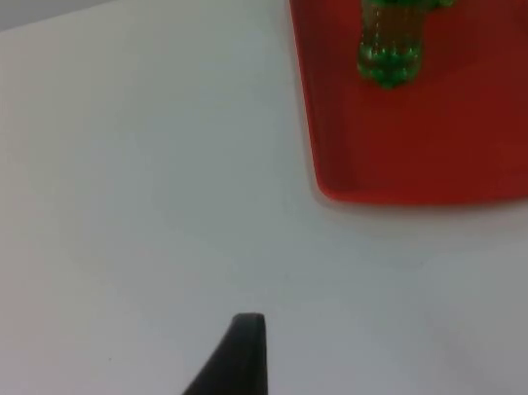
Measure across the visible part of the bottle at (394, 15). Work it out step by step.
Actual size ≈ 5.4 cm
Edge pixels: (362, 15), (423, 16)
Size in pixels = √((423 - 362)² + (16 - 15)²) = 61 px
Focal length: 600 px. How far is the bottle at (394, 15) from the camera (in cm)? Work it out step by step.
Depth = focal length × actual size / size in pixels = 600 × 5.4 / 61 = 53.1 cm
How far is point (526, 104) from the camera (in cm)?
55.5
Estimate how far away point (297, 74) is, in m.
0.61
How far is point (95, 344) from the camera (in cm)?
43.0
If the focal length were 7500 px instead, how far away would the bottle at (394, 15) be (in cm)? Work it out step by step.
Depth = focal length × actual size / size in pixels = 7500 × 5.4 / 61 = 663.9 cm
